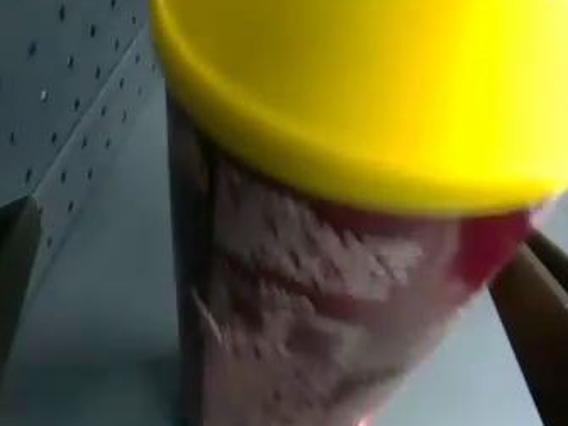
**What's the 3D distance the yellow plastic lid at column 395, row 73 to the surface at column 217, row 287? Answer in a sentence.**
The real-world distance between the yellow plastic lid at column 395, row 73 and the surface at column 217, row 287 is approximately 51 millimetres.

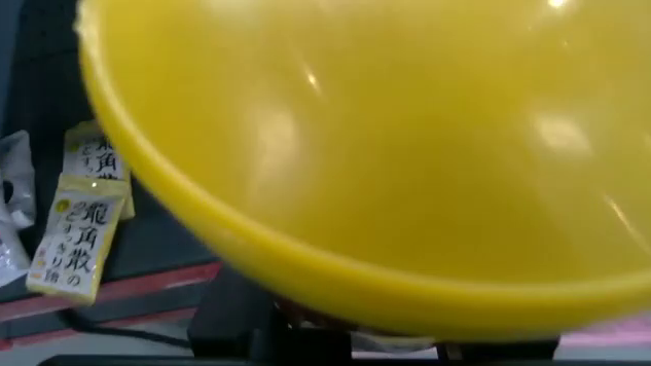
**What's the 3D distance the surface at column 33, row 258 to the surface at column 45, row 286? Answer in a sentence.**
The real-world distance between the surface at column 33, row 258 and the surface at column 45, row 286 is approximately 52 millimetres.

